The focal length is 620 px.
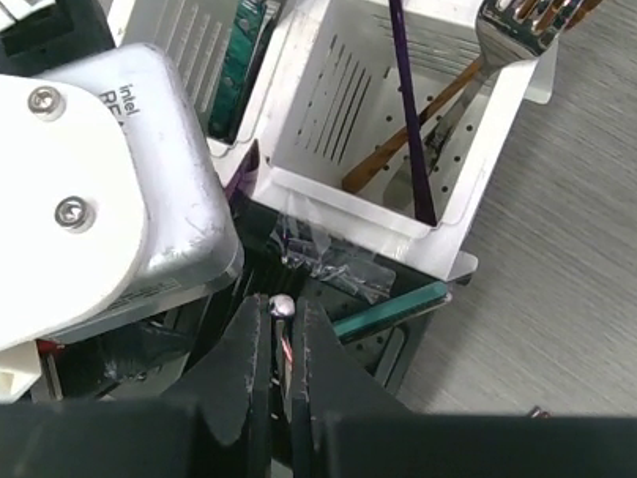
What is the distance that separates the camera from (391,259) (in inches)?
9.35

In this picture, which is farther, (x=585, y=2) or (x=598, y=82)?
(x=598, y=82)

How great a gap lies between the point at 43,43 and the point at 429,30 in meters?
0.19

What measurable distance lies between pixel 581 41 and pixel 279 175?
0.20 m

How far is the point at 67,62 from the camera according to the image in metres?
0.10

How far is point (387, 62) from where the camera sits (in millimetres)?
337

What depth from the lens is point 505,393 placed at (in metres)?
0.34

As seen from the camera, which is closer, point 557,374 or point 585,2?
point 585,2

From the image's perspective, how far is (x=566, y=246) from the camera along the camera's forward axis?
0.34 meters

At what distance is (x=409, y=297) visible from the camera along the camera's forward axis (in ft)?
0.73

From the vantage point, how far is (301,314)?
133mm

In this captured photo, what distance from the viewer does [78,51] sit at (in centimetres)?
10.6

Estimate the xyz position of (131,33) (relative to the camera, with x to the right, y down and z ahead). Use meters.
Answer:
(-0.087, -0.095, 0.282)

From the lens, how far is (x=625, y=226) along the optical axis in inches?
12.93

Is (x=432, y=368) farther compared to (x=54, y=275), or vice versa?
(x=432, y=368)

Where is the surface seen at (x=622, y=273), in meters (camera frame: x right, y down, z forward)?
(0.159, 0.018, 0.328)

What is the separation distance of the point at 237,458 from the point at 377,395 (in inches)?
0.99

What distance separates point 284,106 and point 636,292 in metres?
0.21

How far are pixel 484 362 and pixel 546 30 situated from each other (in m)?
0.20

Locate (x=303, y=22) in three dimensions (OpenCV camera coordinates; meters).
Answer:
(-0.006, -0.088, 0.251)

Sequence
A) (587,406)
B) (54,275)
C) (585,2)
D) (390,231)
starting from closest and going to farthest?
(54,275) → (585,2) → (390,231) → (587,406)

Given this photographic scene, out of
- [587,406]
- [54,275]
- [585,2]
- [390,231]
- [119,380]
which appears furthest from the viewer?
[587,406]

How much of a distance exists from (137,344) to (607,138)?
0.28 metres
